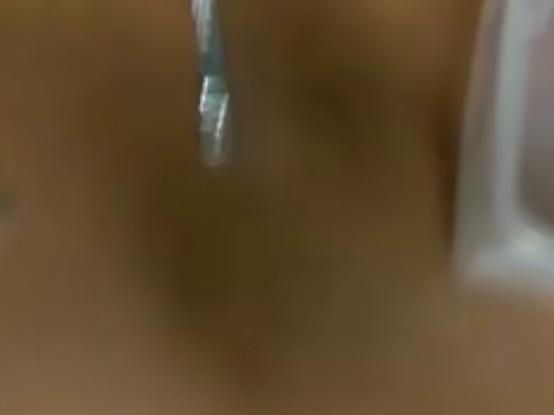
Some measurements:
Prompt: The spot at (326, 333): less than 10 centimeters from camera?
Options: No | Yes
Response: No

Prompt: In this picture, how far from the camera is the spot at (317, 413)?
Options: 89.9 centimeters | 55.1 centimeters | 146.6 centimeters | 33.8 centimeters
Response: 33.8 centimeters

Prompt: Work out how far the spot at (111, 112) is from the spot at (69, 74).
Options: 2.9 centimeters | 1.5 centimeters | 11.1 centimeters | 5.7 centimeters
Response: 2.9 centimeters

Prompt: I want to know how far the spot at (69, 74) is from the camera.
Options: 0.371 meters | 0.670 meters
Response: 0.371 meters

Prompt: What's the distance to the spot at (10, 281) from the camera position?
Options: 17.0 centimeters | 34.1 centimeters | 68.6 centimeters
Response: 34.1 centimeters

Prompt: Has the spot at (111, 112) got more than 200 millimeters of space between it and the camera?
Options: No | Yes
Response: Yes

